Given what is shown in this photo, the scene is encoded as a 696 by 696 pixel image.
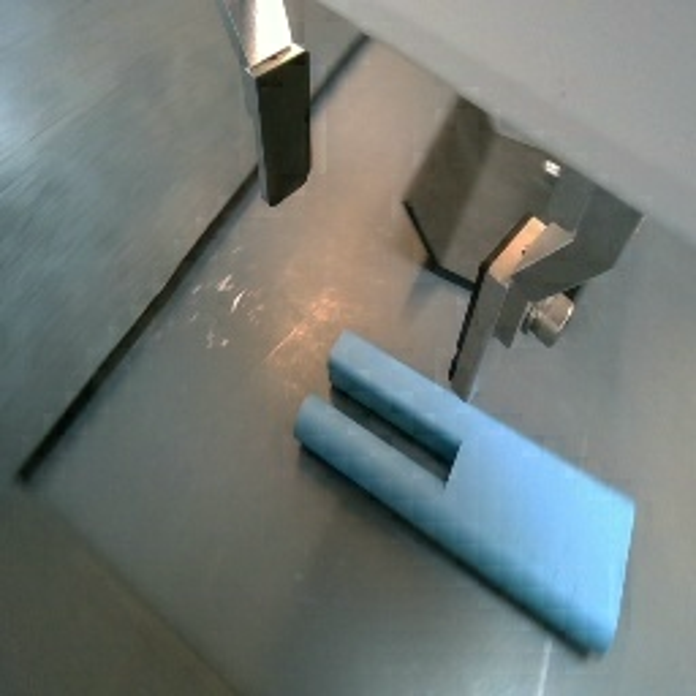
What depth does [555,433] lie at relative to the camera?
0.732 feet

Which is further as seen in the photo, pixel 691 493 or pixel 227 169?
pixel 227 169

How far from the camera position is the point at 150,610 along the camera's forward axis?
0.630 ft

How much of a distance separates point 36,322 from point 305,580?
0.175m

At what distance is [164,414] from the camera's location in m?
0.237

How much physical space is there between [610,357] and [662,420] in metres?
0.035

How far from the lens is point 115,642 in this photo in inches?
6.56

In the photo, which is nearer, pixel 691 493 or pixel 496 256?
pixel 496 256

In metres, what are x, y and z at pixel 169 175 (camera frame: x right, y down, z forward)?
(-0.111, -0.086, 0.276)

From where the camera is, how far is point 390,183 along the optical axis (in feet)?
1.038

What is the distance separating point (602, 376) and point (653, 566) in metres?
0.077

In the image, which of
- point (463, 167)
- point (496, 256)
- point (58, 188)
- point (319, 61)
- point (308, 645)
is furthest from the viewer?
point (319, 61)

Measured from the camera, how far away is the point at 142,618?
18.1cm

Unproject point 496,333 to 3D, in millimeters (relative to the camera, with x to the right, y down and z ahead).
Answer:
(41, -3, 111)

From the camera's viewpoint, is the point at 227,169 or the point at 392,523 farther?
the point at 227,169

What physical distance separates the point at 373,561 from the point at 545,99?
0.172 metres

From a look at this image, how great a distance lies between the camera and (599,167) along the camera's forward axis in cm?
5.9

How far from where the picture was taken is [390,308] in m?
0.264

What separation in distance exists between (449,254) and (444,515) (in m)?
0.134

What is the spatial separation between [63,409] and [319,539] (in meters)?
0.149

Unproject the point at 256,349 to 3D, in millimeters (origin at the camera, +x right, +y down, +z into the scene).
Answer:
(-49, -1, 254)

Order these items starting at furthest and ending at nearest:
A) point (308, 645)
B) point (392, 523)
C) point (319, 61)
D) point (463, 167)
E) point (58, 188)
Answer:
point (319, 61)
point (463, 167)
point (58, 188)
point (392, 523)
point (308, 645)

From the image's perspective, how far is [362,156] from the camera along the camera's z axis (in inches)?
13.06
